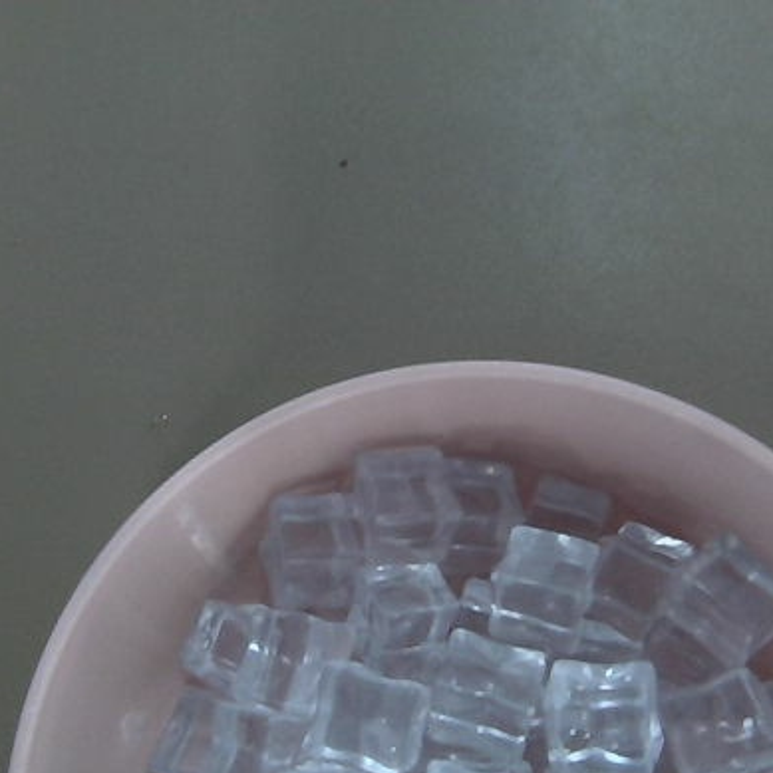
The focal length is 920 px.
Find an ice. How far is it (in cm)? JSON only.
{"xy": [370, 716], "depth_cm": 22.2}
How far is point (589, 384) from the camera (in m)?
0.196
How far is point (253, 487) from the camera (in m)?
0.221
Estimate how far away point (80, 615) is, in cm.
20.0
